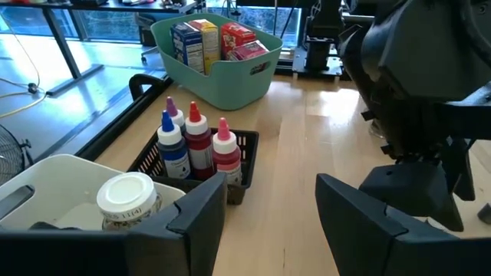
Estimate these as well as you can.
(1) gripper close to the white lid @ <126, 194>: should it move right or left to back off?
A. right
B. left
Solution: A.
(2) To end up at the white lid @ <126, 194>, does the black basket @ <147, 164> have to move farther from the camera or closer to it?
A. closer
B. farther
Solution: A.
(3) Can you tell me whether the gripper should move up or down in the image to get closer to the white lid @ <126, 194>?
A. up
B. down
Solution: B.
